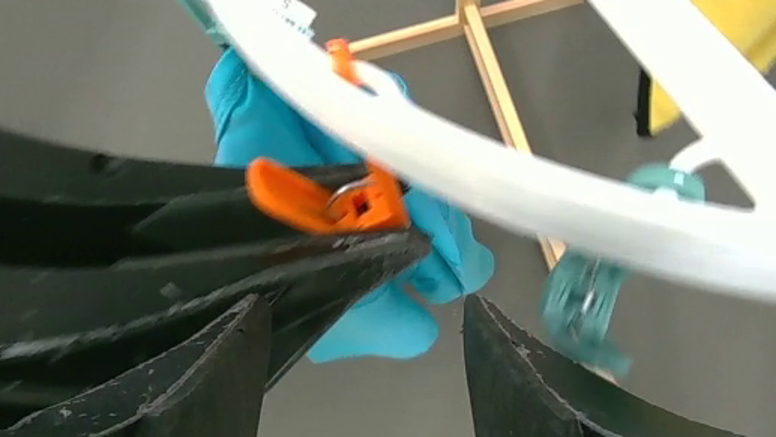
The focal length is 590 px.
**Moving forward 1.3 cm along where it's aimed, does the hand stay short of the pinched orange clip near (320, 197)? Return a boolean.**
True

